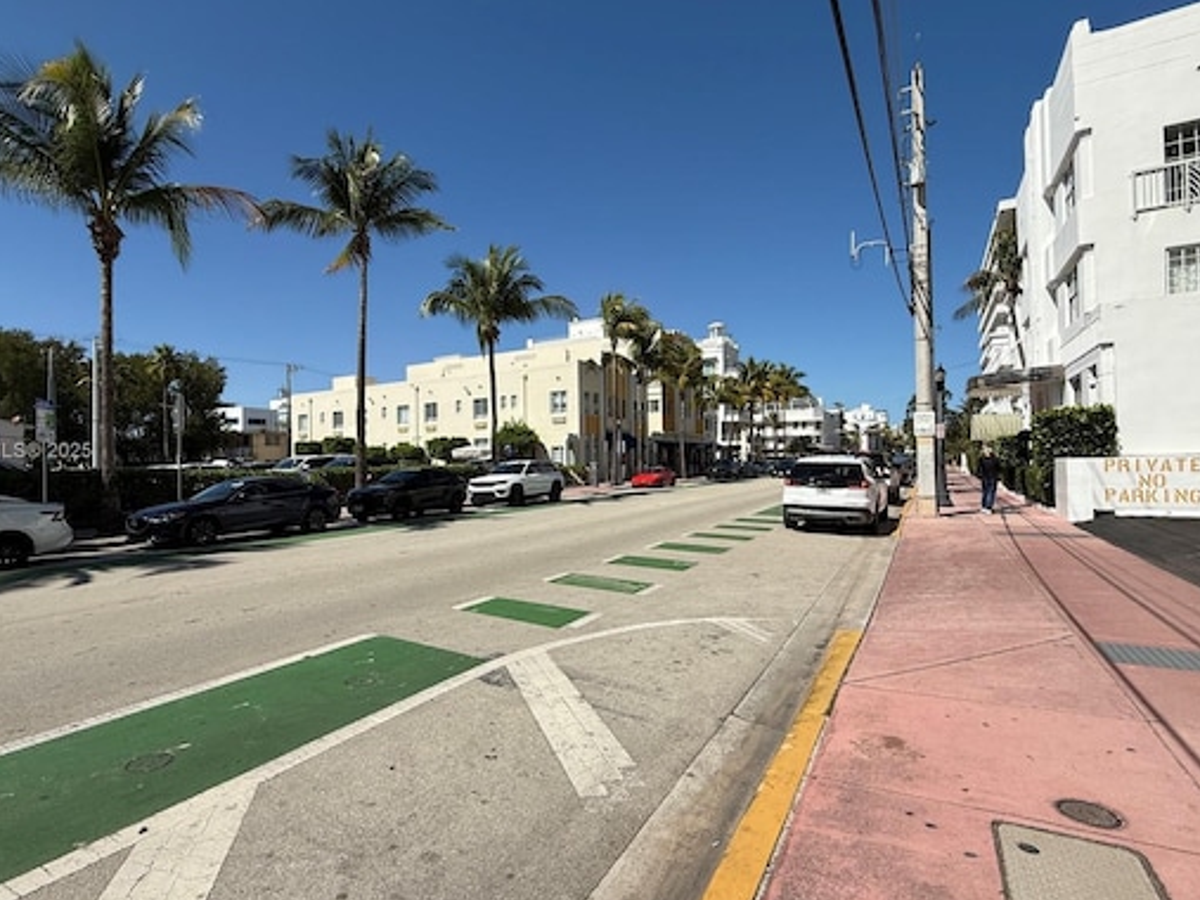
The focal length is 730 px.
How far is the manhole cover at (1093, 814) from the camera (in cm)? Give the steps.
Edge pixels: (1053, 805), (1124, 823)
Actual span ≈ 34.7 cm
Span in the image = √((1124 - 1053)² + (823 - 805)²) = 73 px
Distance from the camera = focal length · actual span / span in the image = 730 · 34.7 / 73 = 347.0 cm
